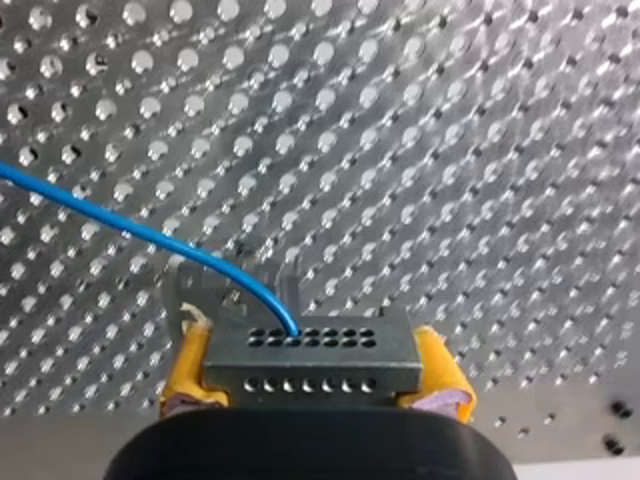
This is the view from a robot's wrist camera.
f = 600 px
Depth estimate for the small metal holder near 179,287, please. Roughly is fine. 30 cm
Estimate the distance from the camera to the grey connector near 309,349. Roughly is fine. 10 cm
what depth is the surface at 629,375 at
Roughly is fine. 34 cm
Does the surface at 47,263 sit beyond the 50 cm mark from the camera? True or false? False
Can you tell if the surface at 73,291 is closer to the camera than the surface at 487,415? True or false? True
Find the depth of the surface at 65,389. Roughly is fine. 32 cm
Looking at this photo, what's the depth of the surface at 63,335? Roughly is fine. 31 cm
